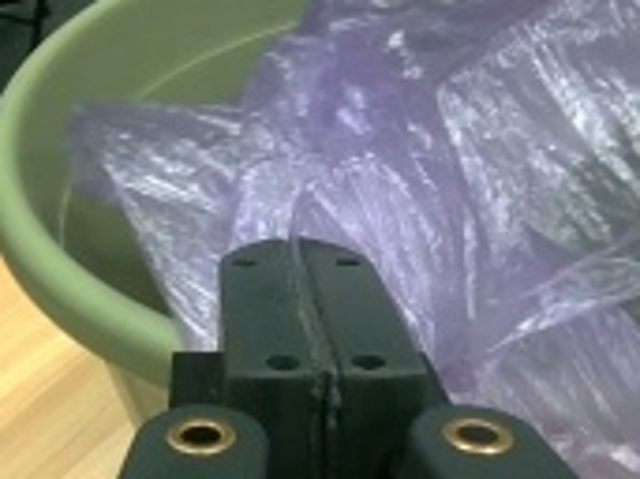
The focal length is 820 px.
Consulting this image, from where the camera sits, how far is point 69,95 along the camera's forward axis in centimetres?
22.3

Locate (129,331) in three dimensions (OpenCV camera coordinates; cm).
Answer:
(-3.0, 1.5, 12.6)

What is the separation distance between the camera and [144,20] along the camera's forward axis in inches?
9.94

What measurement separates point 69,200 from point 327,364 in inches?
5.83

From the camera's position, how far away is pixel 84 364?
39.8 cm

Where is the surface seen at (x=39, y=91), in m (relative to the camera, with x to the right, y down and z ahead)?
(-0.073, -0.039, 0.208)

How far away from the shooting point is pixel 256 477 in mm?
68

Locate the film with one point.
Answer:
(589, 91)

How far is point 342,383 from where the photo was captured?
84mm

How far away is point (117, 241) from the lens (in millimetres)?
235

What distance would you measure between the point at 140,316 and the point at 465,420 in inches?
2.57

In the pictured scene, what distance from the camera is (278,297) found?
9.8 cm

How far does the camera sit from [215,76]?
27.9 cm
